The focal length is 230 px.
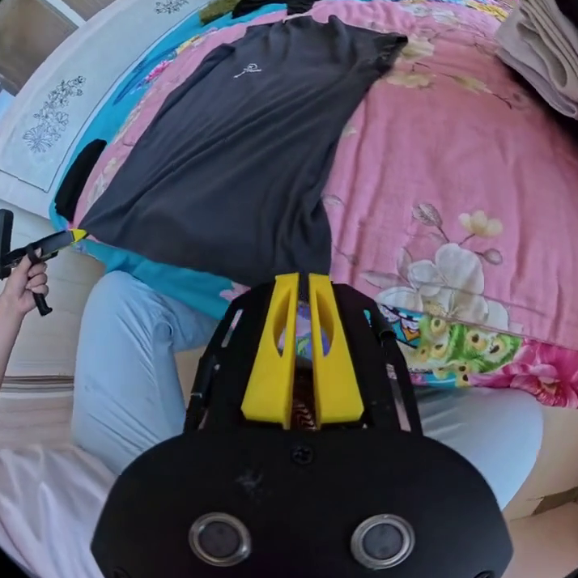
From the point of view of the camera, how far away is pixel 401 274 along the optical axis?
185 mm

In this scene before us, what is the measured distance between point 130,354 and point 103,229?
0.267 meters

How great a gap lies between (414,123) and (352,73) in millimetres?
139

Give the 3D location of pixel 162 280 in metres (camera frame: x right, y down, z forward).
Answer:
(-0.215, -0.012, 0.353)

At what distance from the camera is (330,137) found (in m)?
0.222

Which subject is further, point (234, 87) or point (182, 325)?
point (182, 325)

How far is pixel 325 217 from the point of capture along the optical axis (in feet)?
0.689

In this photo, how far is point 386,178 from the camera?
19.5cm

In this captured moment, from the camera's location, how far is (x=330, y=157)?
21.8 centimetres

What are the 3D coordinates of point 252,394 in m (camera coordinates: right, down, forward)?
(-0.011, 0.032, 0.066)

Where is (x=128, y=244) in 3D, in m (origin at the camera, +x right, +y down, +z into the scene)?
(-0.286, -0.073, 0.342)

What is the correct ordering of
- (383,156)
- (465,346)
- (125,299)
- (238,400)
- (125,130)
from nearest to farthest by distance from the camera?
(238,400) → (465,346) → (383,156) → (125,299) → (125,130)

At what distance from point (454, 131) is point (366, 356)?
0.865 ft

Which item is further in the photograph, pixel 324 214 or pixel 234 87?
pixel 234 87

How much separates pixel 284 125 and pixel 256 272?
7.52 inches

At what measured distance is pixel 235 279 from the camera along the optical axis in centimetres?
25.7

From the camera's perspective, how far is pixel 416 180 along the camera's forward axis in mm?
183

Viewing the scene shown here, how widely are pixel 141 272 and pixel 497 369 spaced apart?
540 mm

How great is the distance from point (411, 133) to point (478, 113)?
100 mm

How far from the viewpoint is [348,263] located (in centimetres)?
20.2

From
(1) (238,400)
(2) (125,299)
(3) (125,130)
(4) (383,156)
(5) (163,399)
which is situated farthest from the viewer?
(3) (125,130)

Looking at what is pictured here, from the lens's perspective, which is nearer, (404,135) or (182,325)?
(404,135)

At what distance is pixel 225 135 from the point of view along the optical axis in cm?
27.9
